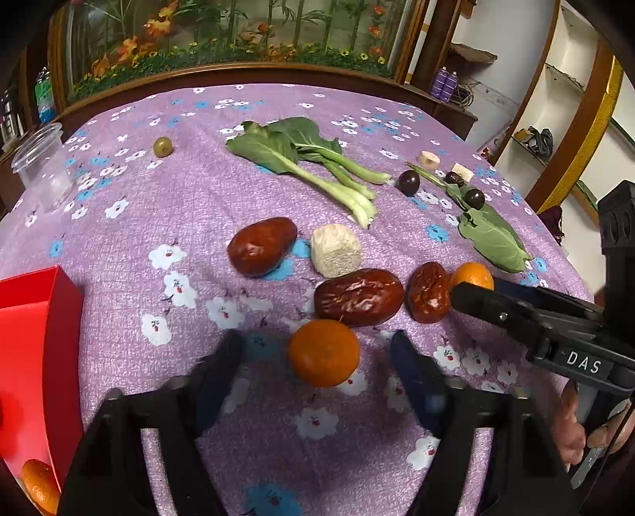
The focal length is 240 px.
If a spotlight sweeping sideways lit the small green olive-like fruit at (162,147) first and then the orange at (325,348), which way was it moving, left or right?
Right
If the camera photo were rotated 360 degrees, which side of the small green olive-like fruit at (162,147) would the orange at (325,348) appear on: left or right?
Right
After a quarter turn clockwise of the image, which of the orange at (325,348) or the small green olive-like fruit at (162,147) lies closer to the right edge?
The small green olive-like fruit
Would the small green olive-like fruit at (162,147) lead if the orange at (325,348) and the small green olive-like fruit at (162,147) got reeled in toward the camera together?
No
